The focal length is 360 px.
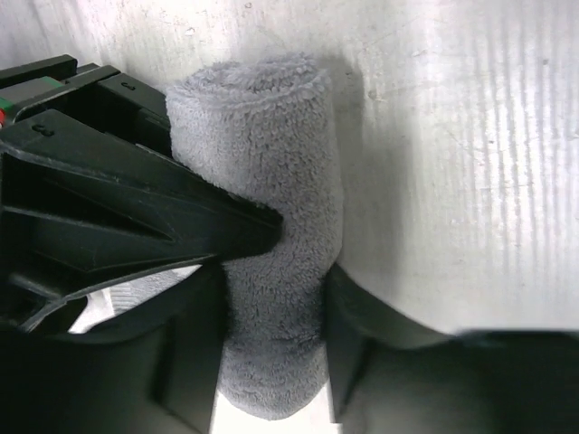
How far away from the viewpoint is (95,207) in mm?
113

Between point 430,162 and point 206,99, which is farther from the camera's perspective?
point 430,162

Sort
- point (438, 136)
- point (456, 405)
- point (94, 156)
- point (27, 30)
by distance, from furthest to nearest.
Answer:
1. point (27, 30)
2. point (438, 136)
3. point (94, 156)
4. point (456, 405)

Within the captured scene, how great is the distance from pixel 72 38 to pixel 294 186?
12.8 cm

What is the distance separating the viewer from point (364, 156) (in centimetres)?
13.4

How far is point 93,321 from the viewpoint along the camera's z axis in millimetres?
221

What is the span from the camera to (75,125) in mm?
104

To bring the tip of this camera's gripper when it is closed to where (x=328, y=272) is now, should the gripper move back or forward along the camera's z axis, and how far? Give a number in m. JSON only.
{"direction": "back", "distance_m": 0.026}

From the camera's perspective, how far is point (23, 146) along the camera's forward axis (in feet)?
0.294

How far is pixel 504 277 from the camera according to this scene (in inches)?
5.23

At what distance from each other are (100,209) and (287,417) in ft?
0.345

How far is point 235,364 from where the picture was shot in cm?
13.7

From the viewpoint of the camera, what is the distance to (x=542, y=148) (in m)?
0.115

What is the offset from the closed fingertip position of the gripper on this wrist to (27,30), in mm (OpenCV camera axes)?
(-115, -105, 13)

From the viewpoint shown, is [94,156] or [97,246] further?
[97,246]

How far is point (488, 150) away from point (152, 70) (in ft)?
0.443

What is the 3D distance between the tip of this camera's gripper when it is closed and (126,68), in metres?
0.106

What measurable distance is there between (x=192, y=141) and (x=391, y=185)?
2.92 inches

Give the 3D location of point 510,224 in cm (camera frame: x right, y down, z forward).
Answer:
(8.0, 0.1, 12.6)

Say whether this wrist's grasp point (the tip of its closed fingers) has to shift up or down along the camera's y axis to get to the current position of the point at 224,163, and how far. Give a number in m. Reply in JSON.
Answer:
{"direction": "up", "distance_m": 0.035}

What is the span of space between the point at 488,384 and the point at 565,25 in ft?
0.394

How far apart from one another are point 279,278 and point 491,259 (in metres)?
0.080

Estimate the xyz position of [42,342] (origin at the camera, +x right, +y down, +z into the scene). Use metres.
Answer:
(-0.027, 0.013, 0.039)

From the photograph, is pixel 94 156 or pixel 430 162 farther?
pixel 430 162

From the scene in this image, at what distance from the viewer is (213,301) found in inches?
4.23

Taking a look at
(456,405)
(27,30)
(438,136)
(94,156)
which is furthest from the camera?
(27,30)

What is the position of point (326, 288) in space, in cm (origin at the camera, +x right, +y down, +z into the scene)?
(1.1, 2.0, 10.5)
